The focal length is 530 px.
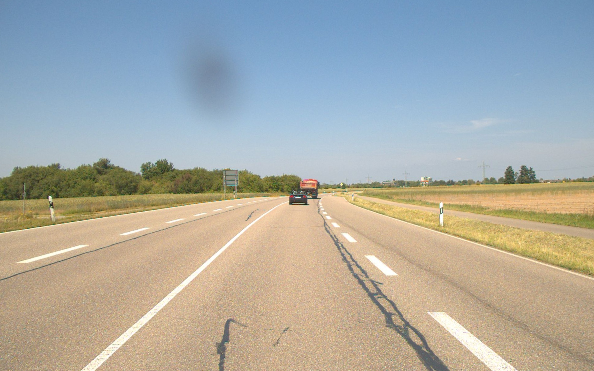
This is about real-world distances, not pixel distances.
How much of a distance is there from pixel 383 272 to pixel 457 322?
3654 mm

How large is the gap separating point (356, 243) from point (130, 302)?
29.1 ft

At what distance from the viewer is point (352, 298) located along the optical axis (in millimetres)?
7468

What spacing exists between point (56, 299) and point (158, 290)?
4.48ft

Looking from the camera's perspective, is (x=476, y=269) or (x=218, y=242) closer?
(x=476, y=269)

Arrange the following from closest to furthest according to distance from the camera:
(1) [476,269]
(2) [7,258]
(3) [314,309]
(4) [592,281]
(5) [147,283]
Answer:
(3) [314,309], (5) [147,283], (4) [592,281], (1) [476,269], (2) [7,258]

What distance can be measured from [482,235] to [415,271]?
955cm

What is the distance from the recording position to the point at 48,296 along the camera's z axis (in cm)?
743

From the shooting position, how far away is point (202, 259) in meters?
11.5

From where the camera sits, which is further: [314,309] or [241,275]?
[241,275]

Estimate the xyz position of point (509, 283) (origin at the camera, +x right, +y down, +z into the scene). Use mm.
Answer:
(3604, 1591, 8888)

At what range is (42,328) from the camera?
567cm

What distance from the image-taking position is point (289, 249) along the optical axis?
44.1ft

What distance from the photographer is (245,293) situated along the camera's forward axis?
25.5 feet

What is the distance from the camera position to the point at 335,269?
10142 mm

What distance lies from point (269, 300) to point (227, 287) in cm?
126

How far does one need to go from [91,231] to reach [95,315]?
12.3m

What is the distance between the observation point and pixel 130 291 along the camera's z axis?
7934 mm

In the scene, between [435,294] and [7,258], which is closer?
[435,294]

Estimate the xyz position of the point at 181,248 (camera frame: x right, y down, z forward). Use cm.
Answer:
(-292, 153, 1347)

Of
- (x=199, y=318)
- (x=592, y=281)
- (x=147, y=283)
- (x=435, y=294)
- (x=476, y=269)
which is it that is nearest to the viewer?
(x=199, y=318)

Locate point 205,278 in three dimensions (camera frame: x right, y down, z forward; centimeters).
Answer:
(-154, 151, 896)

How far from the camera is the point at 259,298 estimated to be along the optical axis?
24.4 feet
